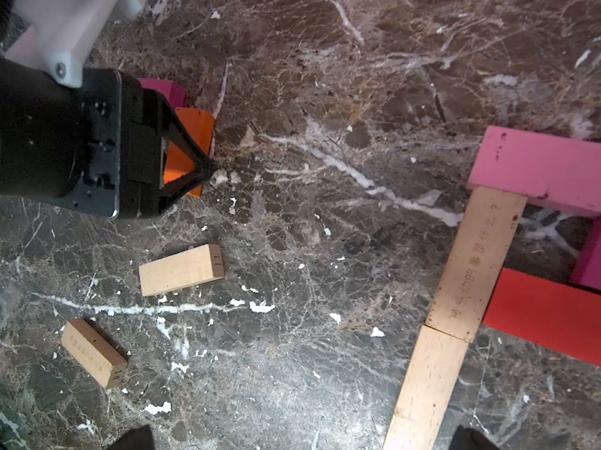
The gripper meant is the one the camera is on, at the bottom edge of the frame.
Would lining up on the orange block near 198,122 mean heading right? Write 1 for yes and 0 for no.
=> 0
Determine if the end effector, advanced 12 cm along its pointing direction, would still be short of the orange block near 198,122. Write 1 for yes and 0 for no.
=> 1
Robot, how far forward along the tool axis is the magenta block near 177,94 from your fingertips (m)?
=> 0.221 m
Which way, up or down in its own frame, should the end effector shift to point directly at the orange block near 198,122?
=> up
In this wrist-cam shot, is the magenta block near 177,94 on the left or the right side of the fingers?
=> left
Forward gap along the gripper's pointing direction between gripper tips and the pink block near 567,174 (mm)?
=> 88 mm
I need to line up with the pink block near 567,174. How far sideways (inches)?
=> right: 5.0 in
